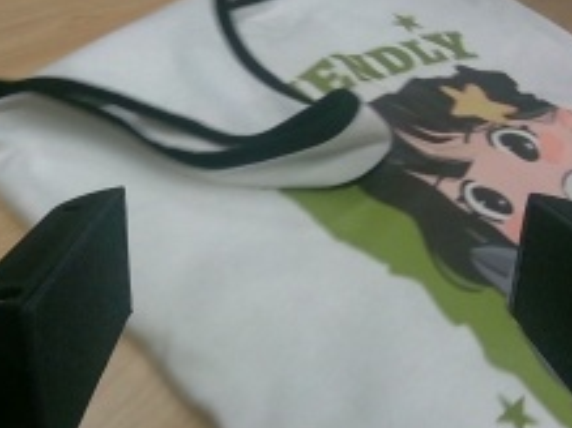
Could you tell me how far apart pixel (479, 150) and pixel (557, 397) really are? Give it in millimetres. Just the number.
116
Pixel (427, 144) vs pixel (330, 225): how much deeper into the scene is the first? Give it in millimetres. Just the number.
43
Quick one: pixel (429, 288) nearer the lens than pixel (479, 150)? (Y/N)
Y
From this vantage point, how far off is pixel (508, 45)? Give it in millimetres. Just the number.
338
